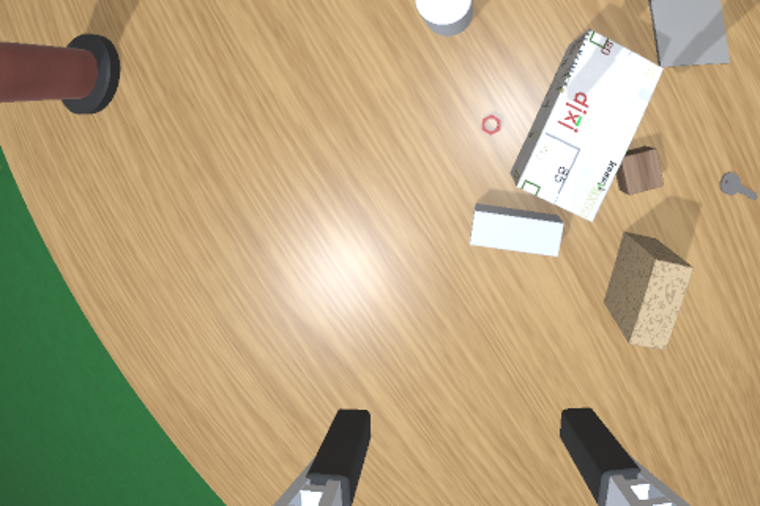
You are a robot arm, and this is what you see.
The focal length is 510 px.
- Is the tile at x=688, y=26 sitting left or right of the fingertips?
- Going by the photo, right.
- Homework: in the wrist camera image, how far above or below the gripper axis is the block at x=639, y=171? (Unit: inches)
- Just 3.9 inches up.
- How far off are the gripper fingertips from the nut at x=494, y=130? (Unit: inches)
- My estimate: 13.1 inches.
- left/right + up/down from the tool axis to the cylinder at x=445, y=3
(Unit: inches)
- Jog 0.1 inches left and 8.8 inches up.
